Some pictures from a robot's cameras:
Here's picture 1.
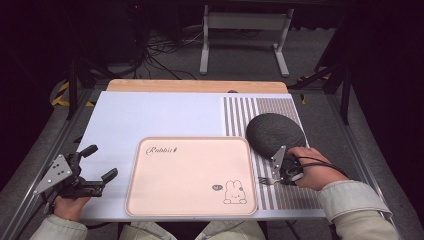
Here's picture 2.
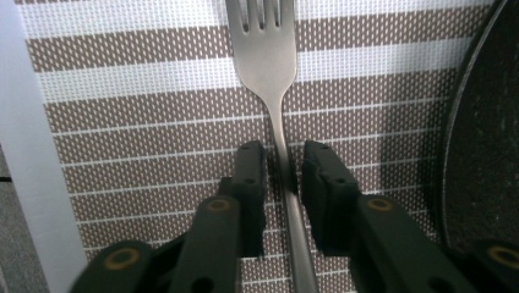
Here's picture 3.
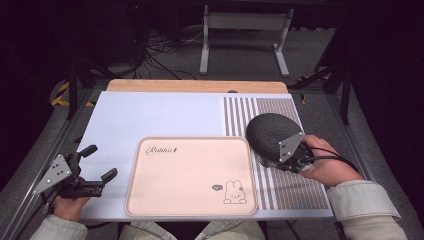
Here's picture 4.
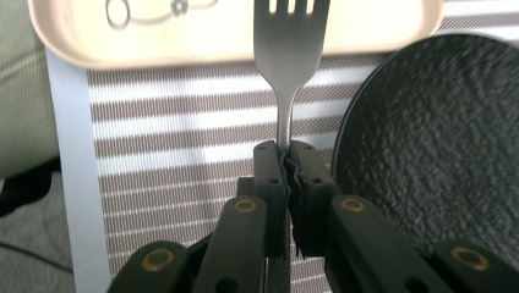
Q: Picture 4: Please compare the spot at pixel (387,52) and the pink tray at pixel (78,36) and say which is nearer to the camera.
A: The nearer one is the pink tray at pixel (78,36).
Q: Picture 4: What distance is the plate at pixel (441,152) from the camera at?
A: 7.7 inches from the camera.
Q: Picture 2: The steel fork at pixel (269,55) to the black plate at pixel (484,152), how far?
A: 3.5 inches
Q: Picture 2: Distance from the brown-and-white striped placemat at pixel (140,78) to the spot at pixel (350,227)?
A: 3.5 inches or so.
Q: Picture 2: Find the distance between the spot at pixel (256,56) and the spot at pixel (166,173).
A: roughly 2.3 inches
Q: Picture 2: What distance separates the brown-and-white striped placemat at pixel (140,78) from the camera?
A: 3.9 inches from the camera.
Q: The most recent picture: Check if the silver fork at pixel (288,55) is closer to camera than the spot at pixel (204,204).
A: yes
